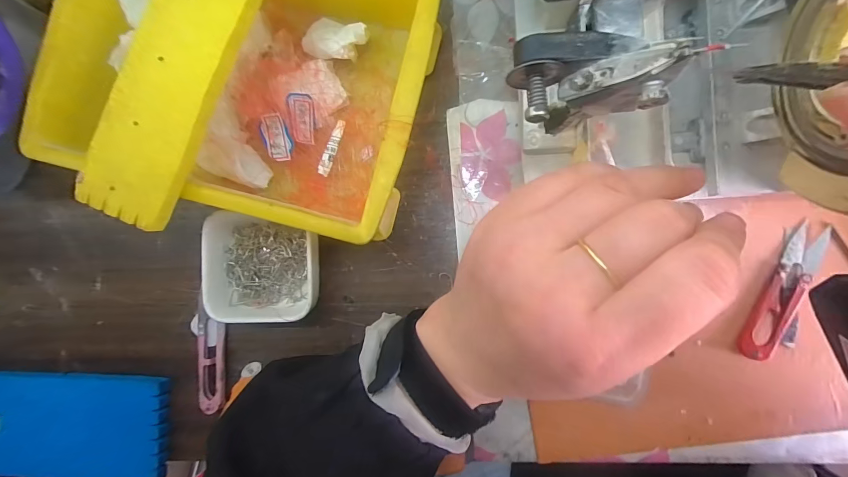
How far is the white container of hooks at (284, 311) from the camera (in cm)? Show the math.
Edge pixels: (201, 266), (319, 267)
Real span: about 9.0 cm
Span in pixels = sqrt((319 - 201)^2 + (267 - 266)^2) = 118 px
Focal length: about 370 px
Distance = focal length * real span / span in pixels = 370 * 9.0 / 118 = 28.2 cm
